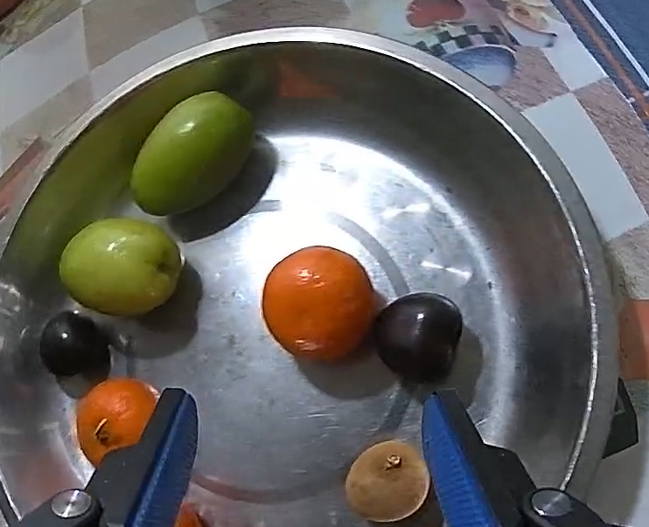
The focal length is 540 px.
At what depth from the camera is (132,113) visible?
20.9cm

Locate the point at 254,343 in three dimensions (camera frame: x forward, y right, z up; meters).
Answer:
(0.197, -0.026, -0.030)

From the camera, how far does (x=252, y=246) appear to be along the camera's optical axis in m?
0.208

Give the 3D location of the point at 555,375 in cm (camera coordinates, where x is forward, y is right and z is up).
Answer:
(15.4, 7.2, -3.5)

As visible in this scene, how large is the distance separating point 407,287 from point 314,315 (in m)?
0.043

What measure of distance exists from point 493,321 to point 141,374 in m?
0.136

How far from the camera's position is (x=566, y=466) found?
0.440ft

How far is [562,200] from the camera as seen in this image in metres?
0.154

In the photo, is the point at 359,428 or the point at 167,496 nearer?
the point at 167,496

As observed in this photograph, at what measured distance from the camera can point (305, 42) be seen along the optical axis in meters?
0.192

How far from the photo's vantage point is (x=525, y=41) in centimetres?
20.8

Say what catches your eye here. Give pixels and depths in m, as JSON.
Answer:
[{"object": "metal bowl", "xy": [587, 275], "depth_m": 0.146}]

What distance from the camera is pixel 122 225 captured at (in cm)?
18.5

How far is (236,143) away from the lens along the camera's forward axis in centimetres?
19.6

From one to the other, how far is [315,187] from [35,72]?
0.641ft

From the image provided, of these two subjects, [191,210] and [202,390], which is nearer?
[202,390]

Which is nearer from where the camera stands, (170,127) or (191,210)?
(170,127)

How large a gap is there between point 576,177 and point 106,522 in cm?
18.9
